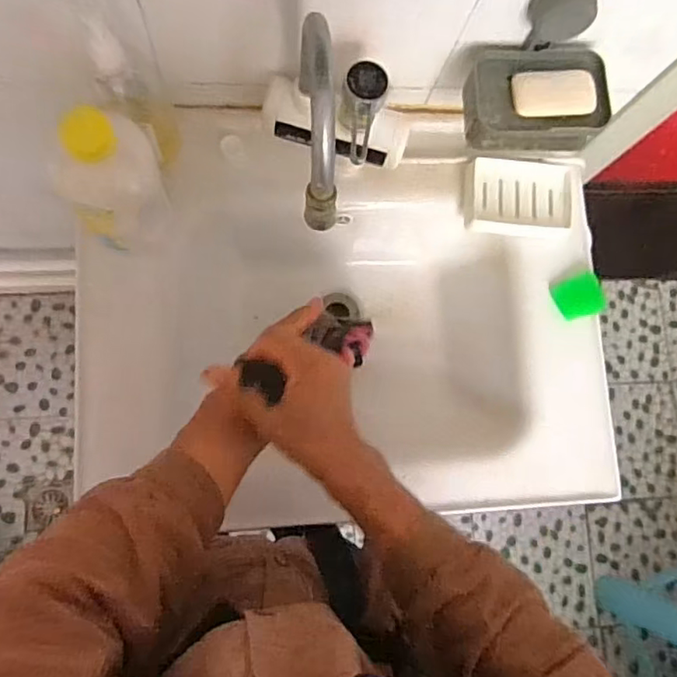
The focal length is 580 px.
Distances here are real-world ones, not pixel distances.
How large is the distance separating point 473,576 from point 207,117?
1.715ft

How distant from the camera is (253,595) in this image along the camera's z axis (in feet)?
1.442

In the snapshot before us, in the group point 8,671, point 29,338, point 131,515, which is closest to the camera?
point 8,671

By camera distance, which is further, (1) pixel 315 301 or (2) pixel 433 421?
(2) pixel 433 421

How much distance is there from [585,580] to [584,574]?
0.056 feet

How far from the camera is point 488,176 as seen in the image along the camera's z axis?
27.63 inches

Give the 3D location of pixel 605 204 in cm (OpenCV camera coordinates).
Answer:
(76.4, -38.2, 166.1)

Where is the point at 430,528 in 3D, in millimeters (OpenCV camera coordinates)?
(67, 138, 424)

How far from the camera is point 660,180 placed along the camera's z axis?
5.326 ft

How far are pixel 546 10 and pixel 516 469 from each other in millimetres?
465

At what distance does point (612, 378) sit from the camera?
153.6 centimetres

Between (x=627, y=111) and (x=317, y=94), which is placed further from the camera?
(x=627, y=111)

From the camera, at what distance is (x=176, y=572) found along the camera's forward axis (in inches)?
15.63

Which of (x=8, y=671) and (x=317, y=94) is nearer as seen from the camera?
(x=8, y=671)

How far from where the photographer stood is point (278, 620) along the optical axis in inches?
13.79

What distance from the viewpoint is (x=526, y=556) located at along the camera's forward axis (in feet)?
4.738

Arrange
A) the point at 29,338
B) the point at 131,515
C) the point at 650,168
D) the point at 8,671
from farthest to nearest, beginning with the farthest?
the point at 650,168
the point at 29,338
the point at 131,515
the point at 8,671

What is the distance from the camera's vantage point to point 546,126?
0.582 m

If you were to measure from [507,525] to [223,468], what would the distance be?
3.873 ft

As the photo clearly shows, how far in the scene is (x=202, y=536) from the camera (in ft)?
1.388

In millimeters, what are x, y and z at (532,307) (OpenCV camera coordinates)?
(232, -37, 694)

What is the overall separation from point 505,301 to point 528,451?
0.182 metres

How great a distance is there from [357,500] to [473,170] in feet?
1.437
